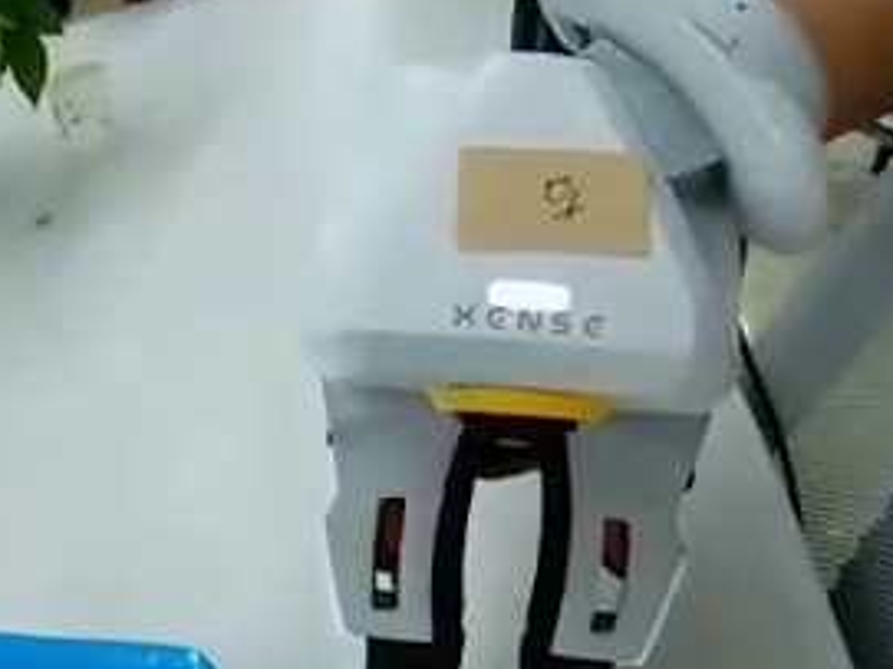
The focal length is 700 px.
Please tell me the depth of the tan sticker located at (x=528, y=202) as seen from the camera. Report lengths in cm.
8.7

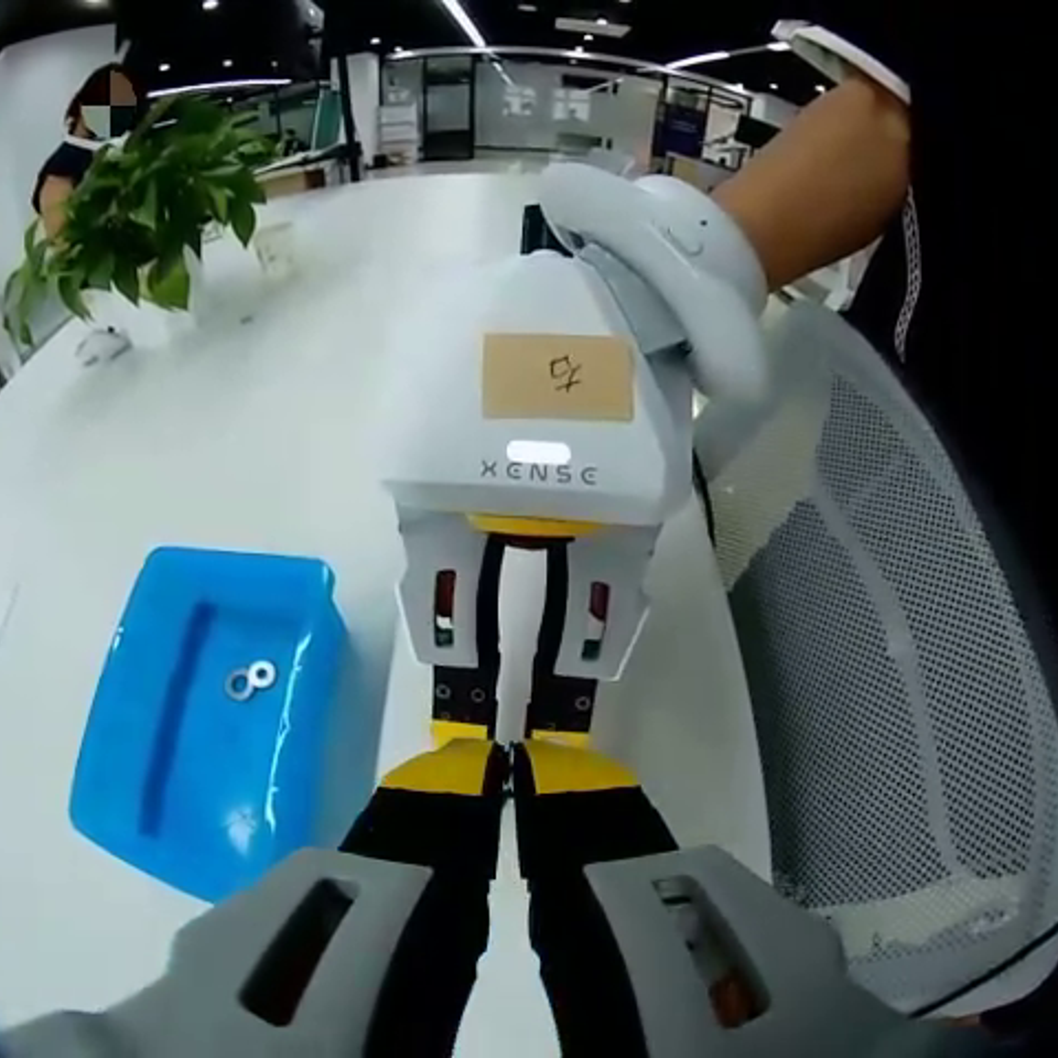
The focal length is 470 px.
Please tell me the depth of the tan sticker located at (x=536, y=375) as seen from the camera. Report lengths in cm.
7.7

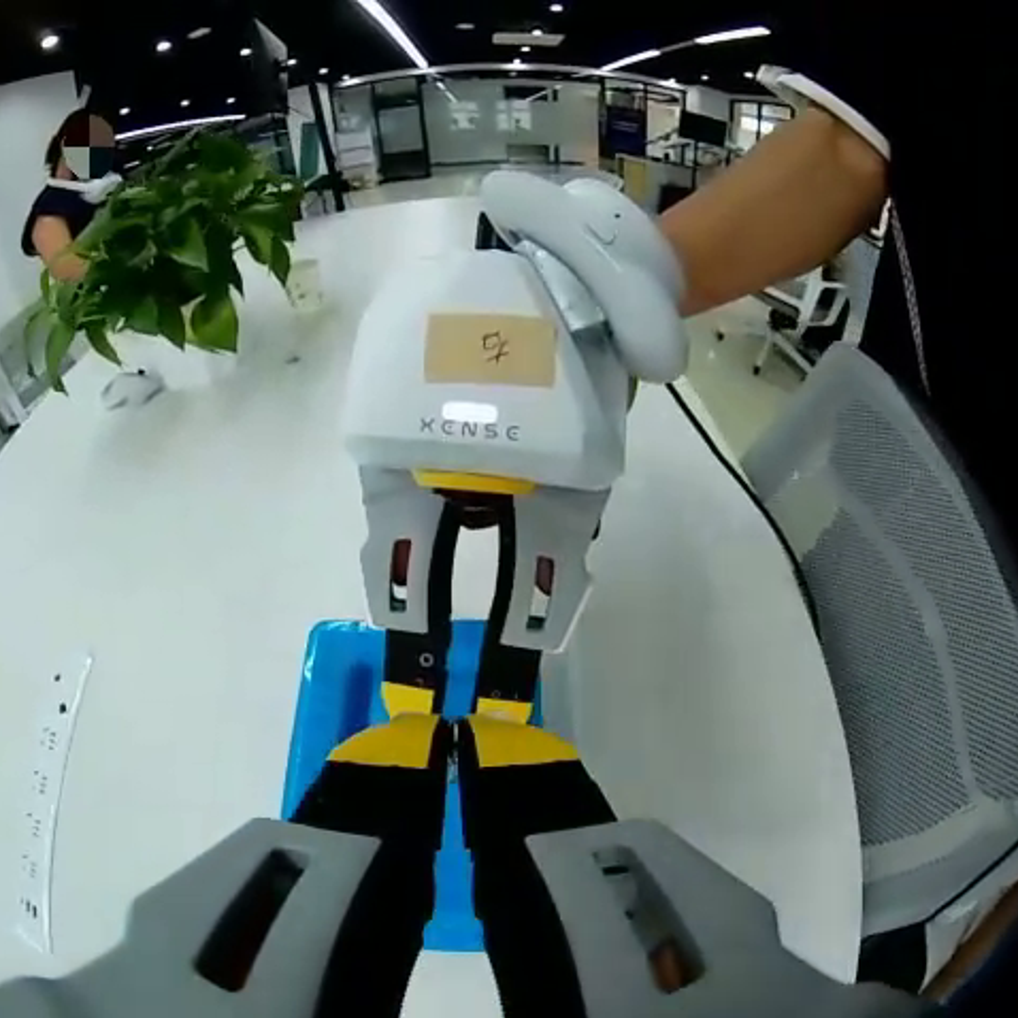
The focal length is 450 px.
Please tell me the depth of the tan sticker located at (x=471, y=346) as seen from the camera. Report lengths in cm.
8.5

